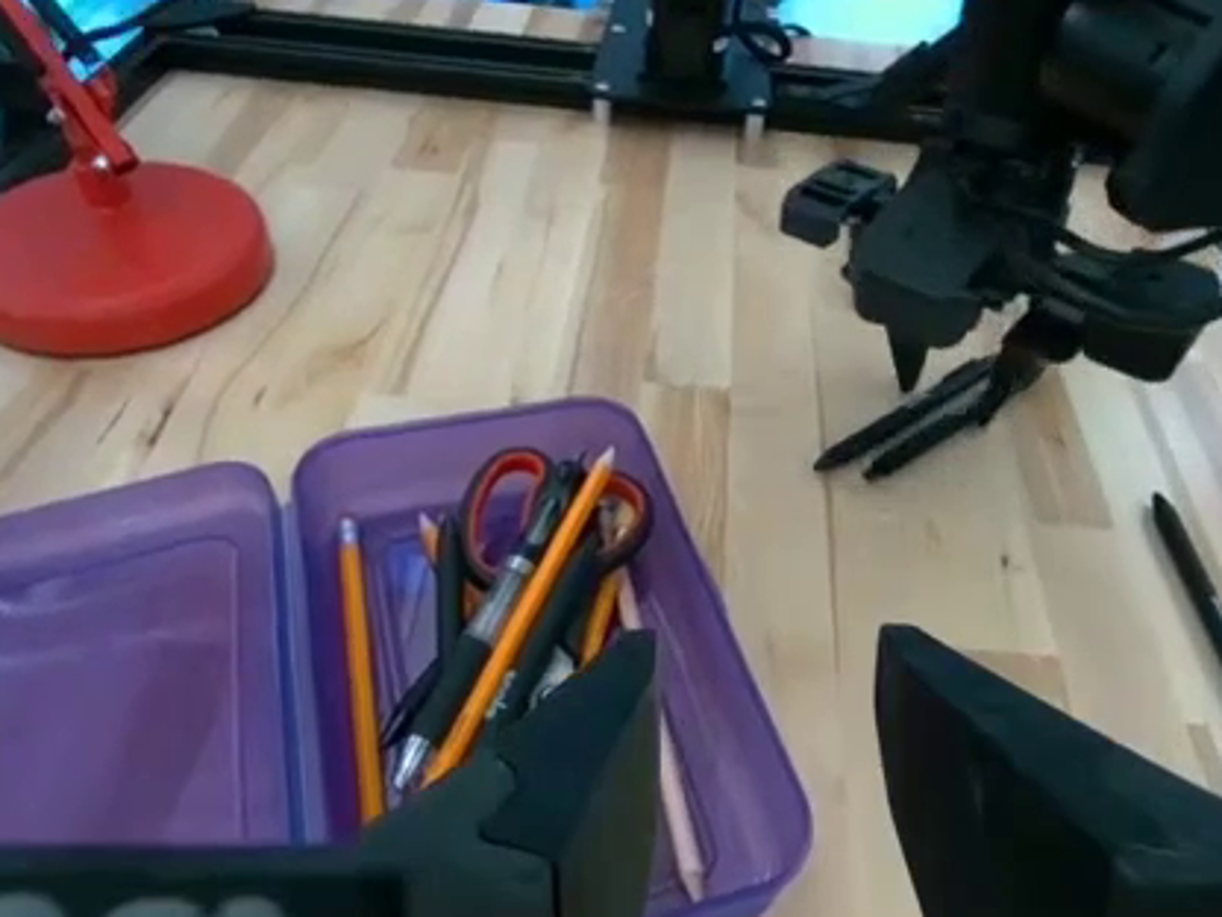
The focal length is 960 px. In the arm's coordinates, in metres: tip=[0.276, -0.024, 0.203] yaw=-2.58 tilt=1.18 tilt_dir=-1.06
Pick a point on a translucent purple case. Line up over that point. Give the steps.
Translucent purple case: pixel (92, 692)
Spot straight below the gripper: below the image
Gap right in the image ≈ -0.197 m
Gap up in the image ≈ 0.131 m
Image right, in the arm's axes = (cos(yaw), sin(yaw)) = (cos(-2.58), sin(-2.58)) = (-0.846, -0.533)
Image up, in the arm's axes = (-sin(yaw), cos(yaw)) = (0.533, -0.846)
Move = gap right × image right + gap up × image up = -0.197 × (-0.846, -0.533) + 0.131 × (0.533, -0.846) = (0.236, -0.006) m
Target = tip + move = (0.276, -0.024) + (0.236, -0.006) = (0.512, -0.030) m
Distance to move = √(0.236² + (-0.006)²) = 0.236 m
Already lined up (within 0.02 m)? 0.236 ≥ 0.02, so no
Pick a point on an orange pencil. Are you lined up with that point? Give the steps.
Orange pencil: pixel (583, 506)
Spot straight below the gripper: below the image
Gap right in the image ≈ -0.033 m
Gap up in the image ≈ 0.193 m
Image right, in the arm's axes = (cos(yaw), sin(yaw)) = (cos(-2.58), sin(-2.58)) = (-0.846, -0.533)
Image up, in the arm's axes = (-sin(yaw), cos(yaw)) = (0.533, -0.846)
Move = gap right × image right + gap up × image up = -0.033 × (-0.846, -0.533) + 0.193 × (0.533, -0.846) = (0.131, -0.146) m
Target = tip + move = (0.276, -0.024) + (0.131, -0.146) = (0.407, -0.170) m
Distance to move = √(0.131² + (-0.146)²) = 0.196 m
Lined up (within 0.02 m)? 0.196 ≥ 0.02, so no
